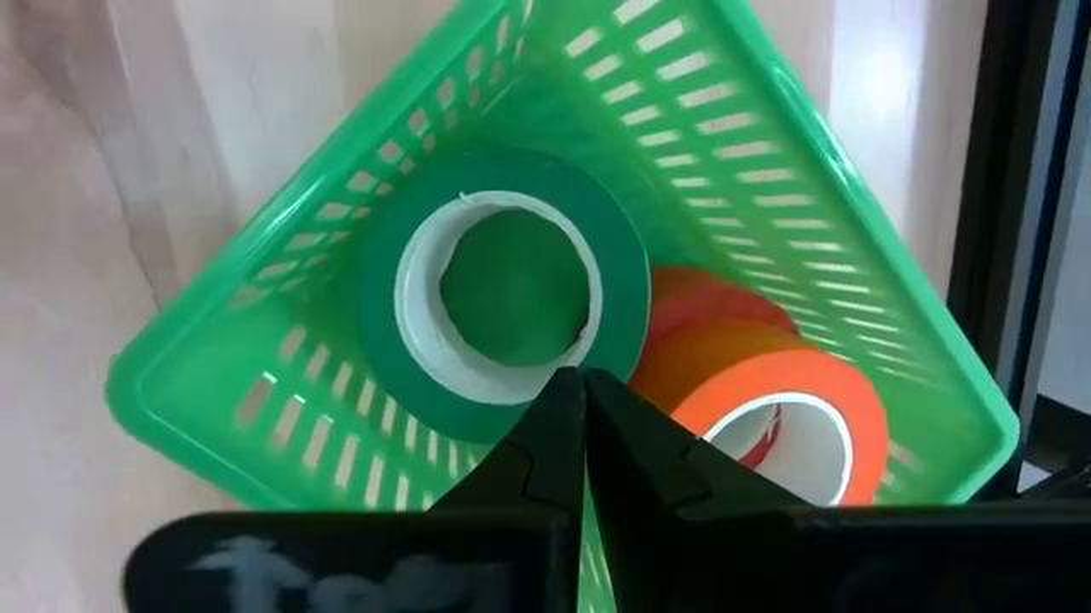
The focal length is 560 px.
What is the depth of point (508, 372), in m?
0.135
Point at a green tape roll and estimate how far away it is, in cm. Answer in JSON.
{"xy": [418, 334], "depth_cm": 12.6}
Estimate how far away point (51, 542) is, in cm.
14.1
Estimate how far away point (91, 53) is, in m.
0.114
